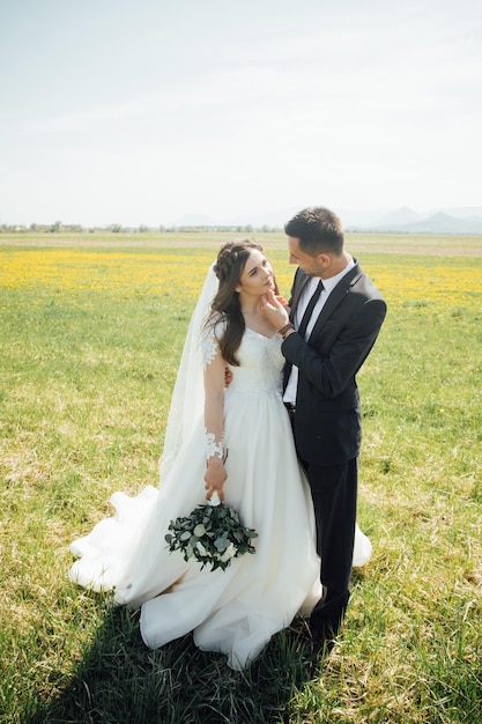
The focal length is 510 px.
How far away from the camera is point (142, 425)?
277 inches

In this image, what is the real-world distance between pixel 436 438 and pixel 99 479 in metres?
4.40

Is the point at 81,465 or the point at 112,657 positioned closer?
the point at 112,657

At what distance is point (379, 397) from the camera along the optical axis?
8.52m

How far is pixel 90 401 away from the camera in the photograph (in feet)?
25.9

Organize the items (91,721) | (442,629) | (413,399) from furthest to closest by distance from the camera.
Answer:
1. (413,399)
2. (442,629)
3. (91,721)

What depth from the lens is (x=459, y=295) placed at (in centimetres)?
2159

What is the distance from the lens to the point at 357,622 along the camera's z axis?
364 cm

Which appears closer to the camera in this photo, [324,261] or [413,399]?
[324,261]

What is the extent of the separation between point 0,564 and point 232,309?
285 cm

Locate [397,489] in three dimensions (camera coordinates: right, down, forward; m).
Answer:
(1.70, 1.39, 5.54)

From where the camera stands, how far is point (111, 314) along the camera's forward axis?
1574 centimetres

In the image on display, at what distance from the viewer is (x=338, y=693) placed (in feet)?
10.2

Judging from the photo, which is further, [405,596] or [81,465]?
[81,465]

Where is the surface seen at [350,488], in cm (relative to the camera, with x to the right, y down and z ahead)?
(73, 84, 337)

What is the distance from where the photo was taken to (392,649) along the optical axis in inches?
133

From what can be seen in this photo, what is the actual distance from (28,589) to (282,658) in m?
1.97

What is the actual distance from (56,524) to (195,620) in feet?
6.26

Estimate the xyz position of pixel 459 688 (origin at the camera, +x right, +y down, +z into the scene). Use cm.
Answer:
(131, 196, 305)

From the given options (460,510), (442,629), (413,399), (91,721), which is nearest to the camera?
(91,721)

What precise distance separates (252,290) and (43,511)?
316cm

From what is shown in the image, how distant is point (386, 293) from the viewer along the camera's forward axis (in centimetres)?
2298

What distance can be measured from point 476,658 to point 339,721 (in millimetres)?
1034
